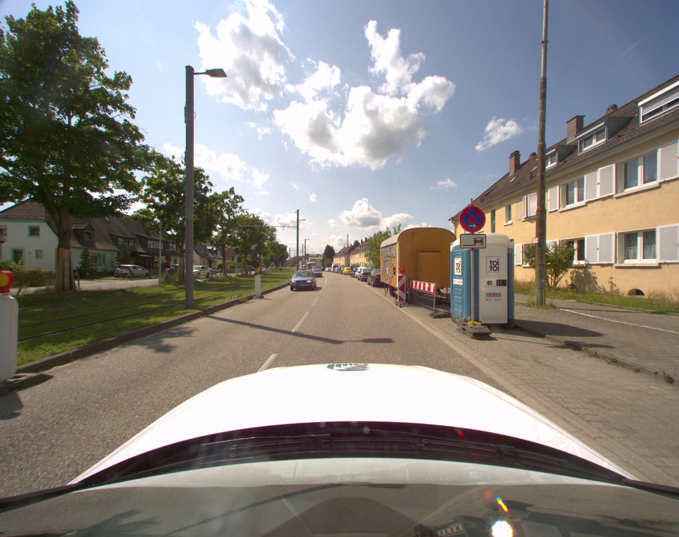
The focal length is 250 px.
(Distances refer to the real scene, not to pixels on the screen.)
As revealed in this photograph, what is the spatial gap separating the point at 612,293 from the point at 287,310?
11.7m

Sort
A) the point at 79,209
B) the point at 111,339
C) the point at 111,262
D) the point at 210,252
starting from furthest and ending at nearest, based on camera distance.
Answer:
the point at 210,252, the point at 111,262, the point at 79,209, the point at 111,339

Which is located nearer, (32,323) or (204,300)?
(32,323)

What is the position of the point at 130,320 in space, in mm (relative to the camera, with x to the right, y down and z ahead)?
(-6417, 1570, 7630)

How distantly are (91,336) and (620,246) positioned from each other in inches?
708

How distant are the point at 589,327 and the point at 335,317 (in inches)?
240

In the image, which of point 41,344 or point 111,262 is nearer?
point 41,344

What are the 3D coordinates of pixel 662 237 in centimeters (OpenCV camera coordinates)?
(1148, -104, 917)

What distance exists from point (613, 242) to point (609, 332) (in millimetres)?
8468

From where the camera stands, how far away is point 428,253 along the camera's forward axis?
9.89 meters

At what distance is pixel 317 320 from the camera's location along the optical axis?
24.2ft

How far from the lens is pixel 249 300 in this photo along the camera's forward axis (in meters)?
12.5

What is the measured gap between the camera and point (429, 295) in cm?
932

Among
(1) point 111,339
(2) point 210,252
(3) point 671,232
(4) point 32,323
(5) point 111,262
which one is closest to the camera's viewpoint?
(1) point 111,339

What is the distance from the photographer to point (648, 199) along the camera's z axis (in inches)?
379

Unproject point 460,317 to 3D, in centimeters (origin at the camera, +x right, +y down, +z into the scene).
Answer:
(290, 124, 631)

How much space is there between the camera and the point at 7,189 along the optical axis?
1299cm

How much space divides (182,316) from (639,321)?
39.5ft

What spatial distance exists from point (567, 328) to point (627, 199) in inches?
355

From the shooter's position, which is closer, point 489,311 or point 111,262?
point 489,311

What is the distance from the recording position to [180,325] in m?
7.08

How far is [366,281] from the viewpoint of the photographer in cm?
2564

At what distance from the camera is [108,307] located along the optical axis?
32.4 feet
